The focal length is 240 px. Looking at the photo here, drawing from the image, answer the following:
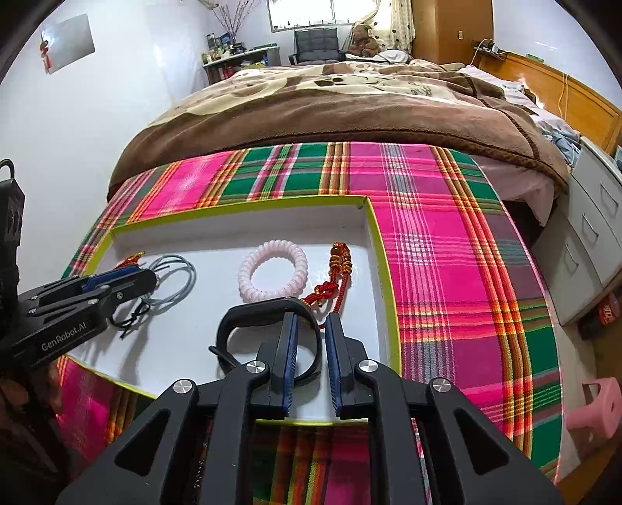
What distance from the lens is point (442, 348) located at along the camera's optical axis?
129 millimetres

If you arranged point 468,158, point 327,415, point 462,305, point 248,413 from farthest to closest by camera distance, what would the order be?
1. point 468,158
2. point 462,305
3. point 327,415
4. point 248,413

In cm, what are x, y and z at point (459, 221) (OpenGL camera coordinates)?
(14.1, 3.7, -19.1)

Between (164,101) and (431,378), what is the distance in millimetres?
2274

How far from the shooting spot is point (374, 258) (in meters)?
0.160

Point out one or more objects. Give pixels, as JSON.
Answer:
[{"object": "black band", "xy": [249, 315]}]

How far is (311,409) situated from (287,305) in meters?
0.063

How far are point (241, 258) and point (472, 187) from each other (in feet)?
0.850

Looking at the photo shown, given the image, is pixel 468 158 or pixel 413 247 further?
pixel 468 158

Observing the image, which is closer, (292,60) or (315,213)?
(315,213)

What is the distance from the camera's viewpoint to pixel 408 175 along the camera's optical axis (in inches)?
9.45

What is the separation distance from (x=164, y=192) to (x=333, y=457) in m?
0.364

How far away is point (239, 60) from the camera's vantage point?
5.913 feet

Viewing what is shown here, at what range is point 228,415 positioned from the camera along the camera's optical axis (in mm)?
53

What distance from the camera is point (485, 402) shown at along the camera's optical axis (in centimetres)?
10.0

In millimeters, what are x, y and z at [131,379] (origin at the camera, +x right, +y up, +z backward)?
(-140, -93, -132)

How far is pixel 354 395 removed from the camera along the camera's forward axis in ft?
0.227

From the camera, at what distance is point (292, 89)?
0.711m
